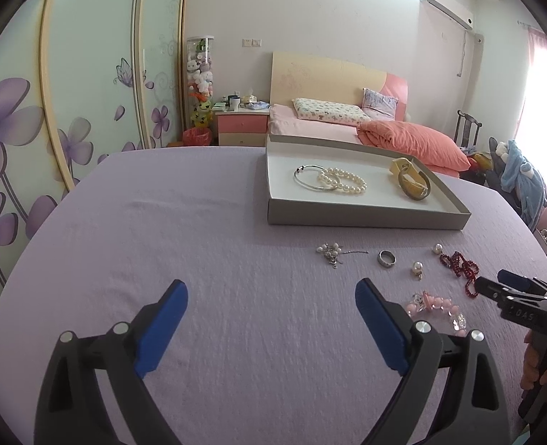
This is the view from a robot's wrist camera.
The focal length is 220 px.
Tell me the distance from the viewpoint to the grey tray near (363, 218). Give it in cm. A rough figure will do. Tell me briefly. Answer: It's 25 centimetres away.
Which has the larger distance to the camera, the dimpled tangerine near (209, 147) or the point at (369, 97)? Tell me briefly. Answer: I'd need a view that shows the dimpled tangerine, and this one doesn't.
